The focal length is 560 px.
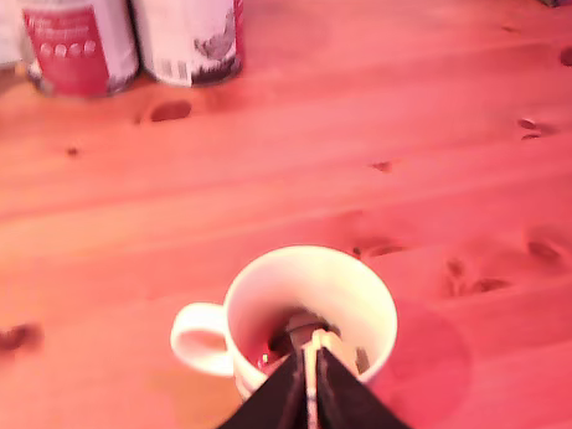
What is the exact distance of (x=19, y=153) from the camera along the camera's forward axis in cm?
46.0

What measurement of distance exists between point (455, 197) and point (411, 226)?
1.99 inches

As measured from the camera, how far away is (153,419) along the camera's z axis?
0.31 meters

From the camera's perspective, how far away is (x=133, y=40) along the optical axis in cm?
51.4

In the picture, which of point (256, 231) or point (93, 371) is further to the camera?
point (256, 231)

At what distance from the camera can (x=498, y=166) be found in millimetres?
466

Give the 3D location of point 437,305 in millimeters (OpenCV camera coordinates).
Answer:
(100, 60, 367)

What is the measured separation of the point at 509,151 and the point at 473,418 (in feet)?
0.82

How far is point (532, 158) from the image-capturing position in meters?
0.47

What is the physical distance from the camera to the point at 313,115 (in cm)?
50.8

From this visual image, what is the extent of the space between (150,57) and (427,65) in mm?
270

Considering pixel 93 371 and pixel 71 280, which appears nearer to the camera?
pixel 93 371

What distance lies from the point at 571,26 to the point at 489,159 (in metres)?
0.27

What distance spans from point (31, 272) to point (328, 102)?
0.962 ft

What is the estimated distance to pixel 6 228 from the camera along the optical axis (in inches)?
15.86

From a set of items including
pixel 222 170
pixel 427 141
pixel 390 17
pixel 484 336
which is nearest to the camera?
pixel 484 336

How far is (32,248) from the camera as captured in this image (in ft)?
1.28

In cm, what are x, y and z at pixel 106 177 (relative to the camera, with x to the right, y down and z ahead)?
(-14.1, -2.9, 44.3)

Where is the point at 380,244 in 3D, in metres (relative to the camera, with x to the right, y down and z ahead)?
(0.068, 0.022, 0.403)

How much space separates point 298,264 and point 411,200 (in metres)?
0.17

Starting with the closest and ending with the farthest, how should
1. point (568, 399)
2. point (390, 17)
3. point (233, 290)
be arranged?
1. point (233, 290)
2. point (568, 399)
3. point (390, 17)

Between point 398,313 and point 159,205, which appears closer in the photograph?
point 398,313

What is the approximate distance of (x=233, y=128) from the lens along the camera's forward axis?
49.1 centimetres
